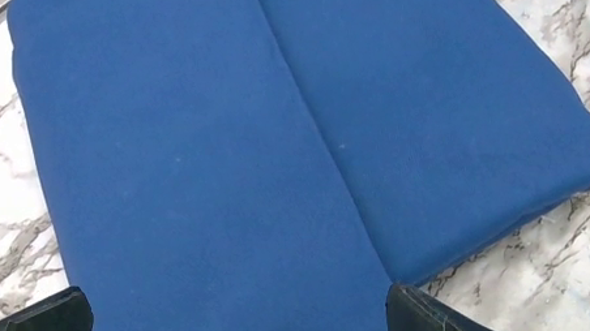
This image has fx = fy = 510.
How far is the fingertip position from the blue cloth at x=287, y=114 (cm)? Round it.
The gap is 14 centimeters.

